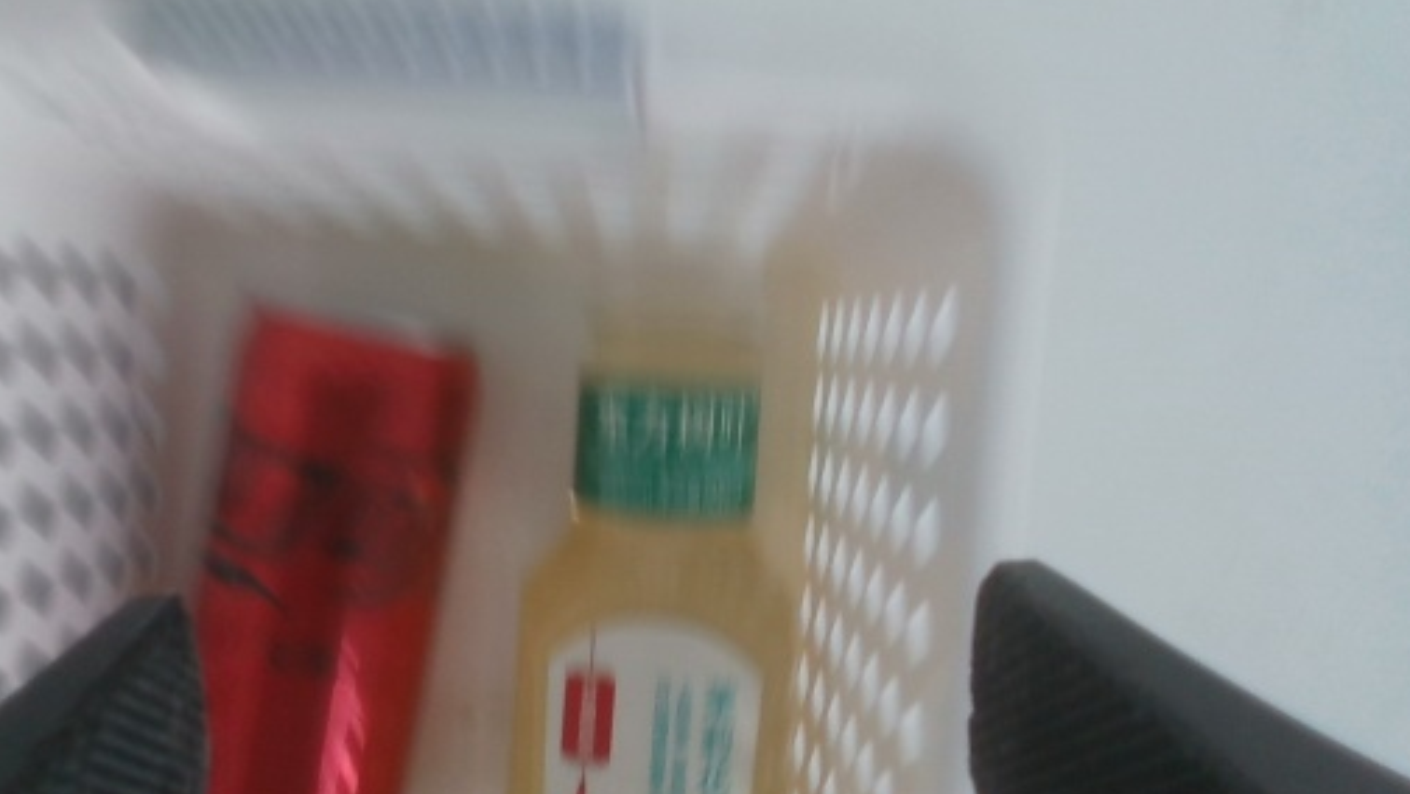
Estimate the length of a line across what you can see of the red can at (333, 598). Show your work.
True size ≈ 5.0 cm
Edges: (202, 575), (430, 616)
Apparent size = √((430 - 202)² + (616 - 575)²) = 232 px
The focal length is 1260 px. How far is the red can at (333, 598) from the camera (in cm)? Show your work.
Distance from the camera = focal length × true size / apparent size = 1260 × 5.0 / 232 = 27.2 cm
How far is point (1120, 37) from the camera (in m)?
0.313
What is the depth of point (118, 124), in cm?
22.8
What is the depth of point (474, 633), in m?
0.302
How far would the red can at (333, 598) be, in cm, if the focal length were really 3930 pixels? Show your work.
Distance from the camera = focal length × true size / apparent size = 3930 × 5.0 / 232 = 84.7 cm
